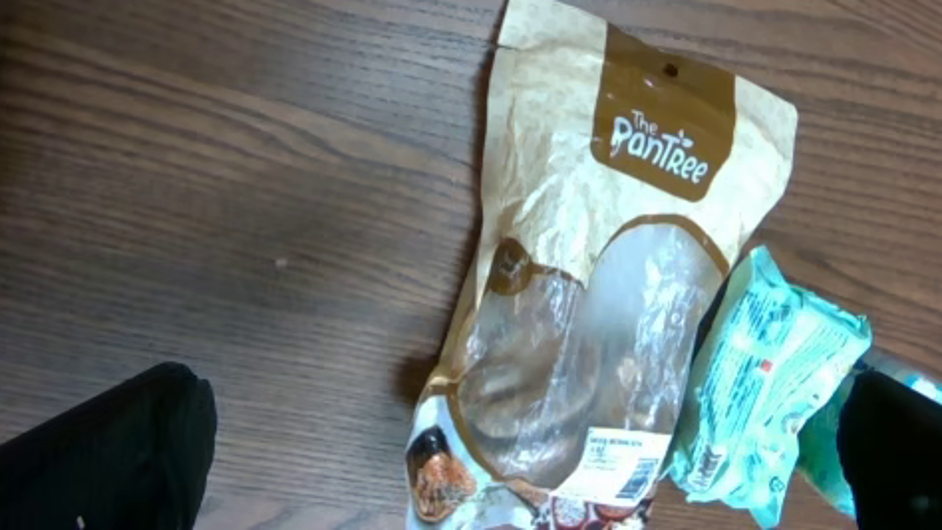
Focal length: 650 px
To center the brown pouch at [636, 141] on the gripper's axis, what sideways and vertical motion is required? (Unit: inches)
Right 1.9 inches, then down 1.3 inches
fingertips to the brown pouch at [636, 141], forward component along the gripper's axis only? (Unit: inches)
~6.7 inches
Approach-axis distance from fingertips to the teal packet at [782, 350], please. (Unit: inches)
~6.3 inches
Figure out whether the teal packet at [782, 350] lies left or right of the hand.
Right
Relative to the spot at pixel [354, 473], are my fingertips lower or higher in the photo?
Higher
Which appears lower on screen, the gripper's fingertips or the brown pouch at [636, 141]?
The gripper's fingertips
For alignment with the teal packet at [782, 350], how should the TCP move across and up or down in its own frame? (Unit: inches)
Right 4.8 inches, then down 5.2 inches
